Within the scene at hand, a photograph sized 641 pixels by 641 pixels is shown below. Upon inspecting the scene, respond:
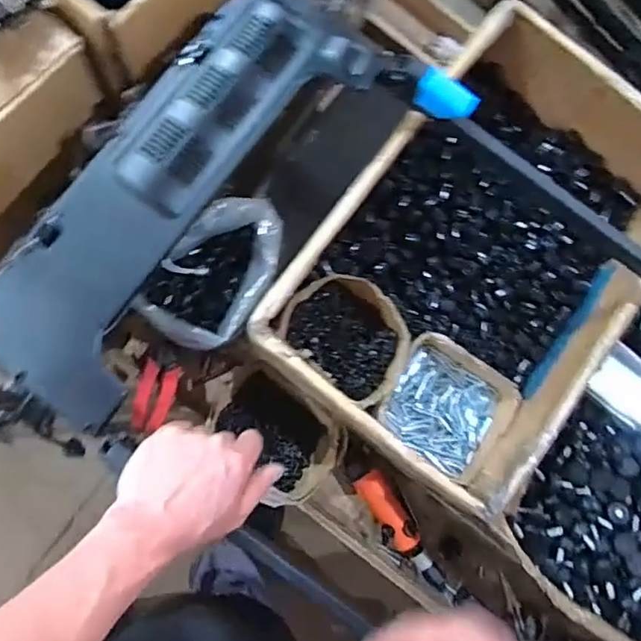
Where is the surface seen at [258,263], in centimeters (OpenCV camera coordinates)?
(-7.1, -6.7, 63.6)

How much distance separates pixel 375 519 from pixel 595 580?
11.03 inches

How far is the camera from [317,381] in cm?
60.8

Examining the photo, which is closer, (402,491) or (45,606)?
(45,606)

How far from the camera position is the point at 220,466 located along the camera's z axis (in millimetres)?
487

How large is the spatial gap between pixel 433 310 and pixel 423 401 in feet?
0.405

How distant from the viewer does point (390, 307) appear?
28.21 inches

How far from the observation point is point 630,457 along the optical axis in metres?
0.752

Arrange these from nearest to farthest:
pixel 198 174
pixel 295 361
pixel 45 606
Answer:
pixel 45 606
pixel 198 174
pixel 295 361

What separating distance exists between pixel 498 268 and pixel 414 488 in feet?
1.097

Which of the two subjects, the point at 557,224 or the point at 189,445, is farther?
the point at 557,224

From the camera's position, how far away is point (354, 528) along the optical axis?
0.809m

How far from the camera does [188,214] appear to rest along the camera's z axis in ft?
1.783

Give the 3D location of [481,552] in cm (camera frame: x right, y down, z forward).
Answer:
(23.4, 33.7, 84.0)

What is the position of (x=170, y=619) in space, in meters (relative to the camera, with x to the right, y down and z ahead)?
(-0.223, 0.442, 0.843)

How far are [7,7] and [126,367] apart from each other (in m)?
0.450

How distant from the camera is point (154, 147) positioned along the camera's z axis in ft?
1.742

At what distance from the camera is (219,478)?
0.483 meters

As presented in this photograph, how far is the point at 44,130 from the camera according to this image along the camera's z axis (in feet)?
2.010

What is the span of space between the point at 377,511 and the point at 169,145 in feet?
1.805

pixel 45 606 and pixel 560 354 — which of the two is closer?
pixel 45 606

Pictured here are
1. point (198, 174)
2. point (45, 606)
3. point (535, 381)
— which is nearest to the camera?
point (45, 606)

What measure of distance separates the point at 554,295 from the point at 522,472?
0.273m
